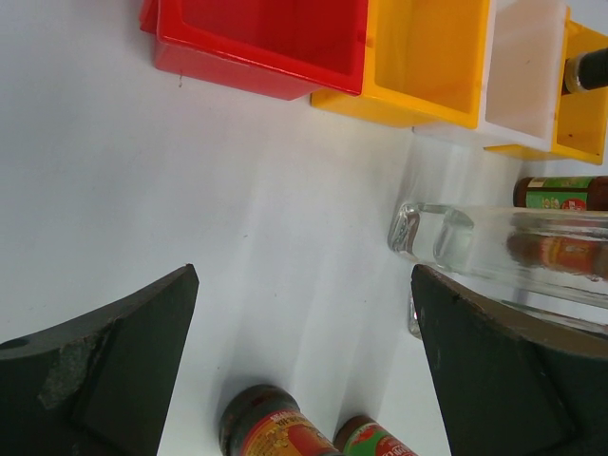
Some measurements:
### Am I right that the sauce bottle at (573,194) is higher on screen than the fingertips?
Yes.

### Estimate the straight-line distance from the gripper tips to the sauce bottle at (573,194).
My estimate: 41.0 cm.

